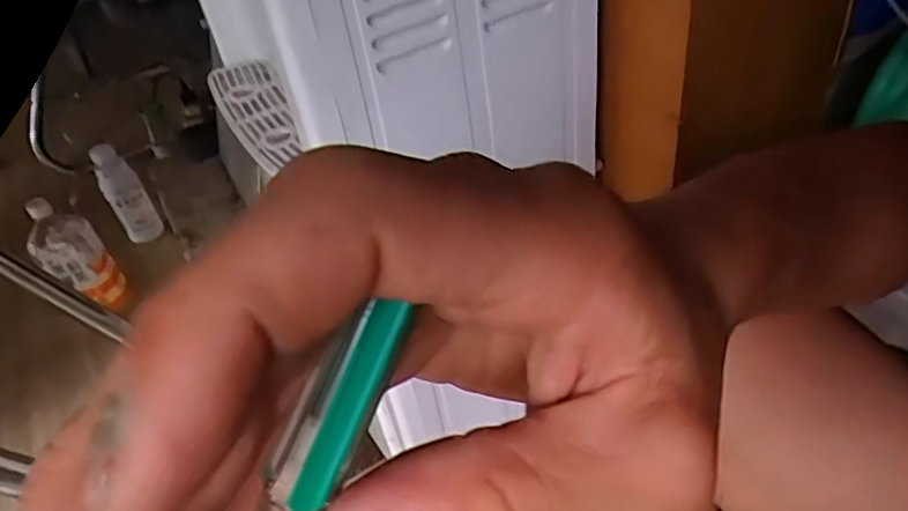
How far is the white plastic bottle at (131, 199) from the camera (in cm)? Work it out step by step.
Edge pixels: (97, 144), (151, 241)
Real span ≈ 18.2 cm
Apparent span = √((151 - 97)² + (241 - 144)²) = 111 px
Focal length ≈ 660 px
Depth = focal length · real span / apparent span = 660 · 18.2 / 111 = 108.2 cm
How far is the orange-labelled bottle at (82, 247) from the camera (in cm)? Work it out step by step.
Edge pixels: (26, 202), (121, 308)
Real span ≈ 21.2 cm
Apparent span = √((121 - 26)² + (308 - 202)²) = 142 px
Depth = focal length · real span / apparent span = 660 · 21.2 / 142 = 98.5 cm
